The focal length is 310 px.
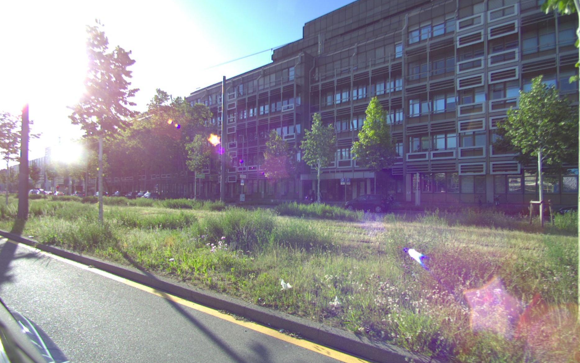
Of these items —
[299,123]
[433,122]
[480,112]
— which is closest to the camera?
[480,112]

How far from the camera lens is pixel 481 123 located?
29995 mm

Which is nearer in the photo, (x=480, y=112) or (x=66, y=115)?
(x=66, y=115)

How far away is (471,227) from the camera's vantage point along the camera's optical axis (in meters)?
11.3

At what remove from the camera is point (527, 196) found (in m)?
27.6

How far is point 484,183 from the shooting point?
1174 inches

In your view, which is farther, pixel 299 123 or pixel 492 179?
pixel 299 123

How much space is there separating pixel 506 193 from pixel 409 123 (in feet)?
37.3

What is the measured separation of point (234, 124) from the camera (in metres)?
50.9

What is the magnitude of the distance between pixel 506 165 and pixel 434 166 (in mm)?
6088

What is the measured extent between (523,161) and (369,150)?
11106mm

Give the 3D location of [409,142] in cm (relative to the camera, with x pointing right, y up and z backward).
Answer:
(1323, 421, -3457)

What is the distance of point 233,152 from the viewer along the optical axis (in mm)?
51377

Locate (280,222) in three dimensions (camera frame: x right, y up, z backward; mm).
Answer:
(-221, -942, -7404)

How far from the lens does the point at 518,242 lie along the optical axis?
26.0ft

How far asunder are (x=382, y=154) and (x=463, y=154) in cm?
926

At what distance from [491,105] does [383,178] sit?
11990 mm

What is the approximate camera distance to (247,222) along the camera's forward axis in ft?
26.7

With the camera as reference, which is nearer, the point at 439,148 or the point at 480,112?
the point at 480,112

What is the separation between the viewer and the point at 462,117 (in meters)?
30.1

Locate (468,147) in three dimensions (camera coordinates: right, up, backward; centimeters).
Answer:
(1686, 312, -2972)

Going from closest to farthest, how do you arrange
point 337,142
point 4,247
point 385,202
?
point 4,247, point 337,142, point 385,202

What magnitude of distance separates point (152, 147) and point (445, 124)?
39927 mm
